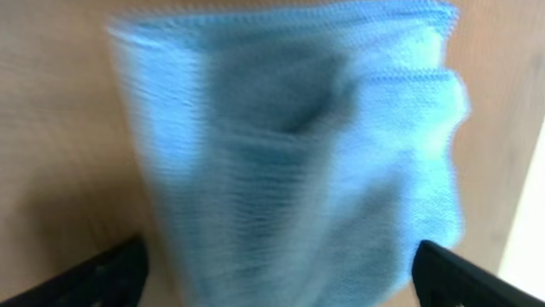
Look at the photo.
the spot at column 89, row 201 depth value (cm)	8.0
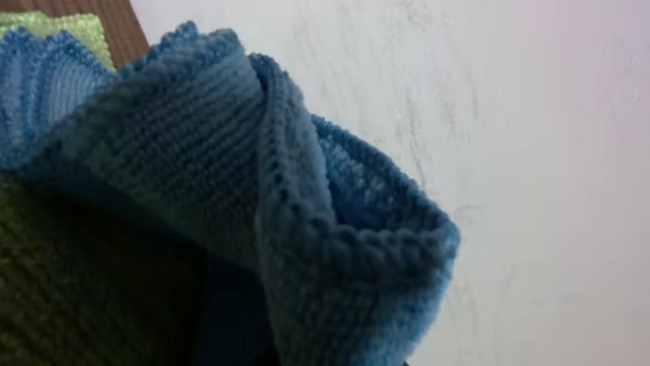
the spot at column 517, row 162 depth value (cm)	23.0
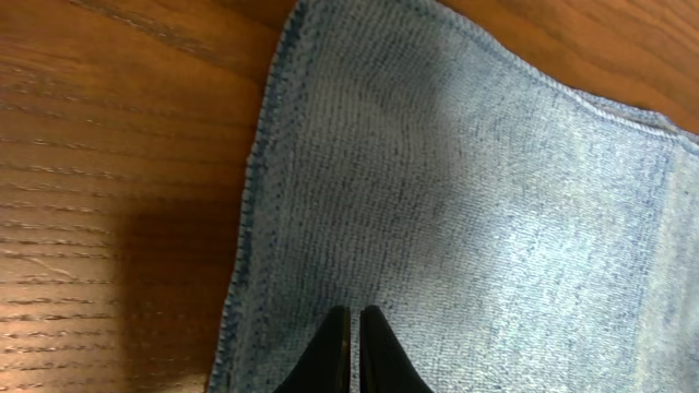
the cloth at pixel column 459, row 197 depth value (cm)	11.3
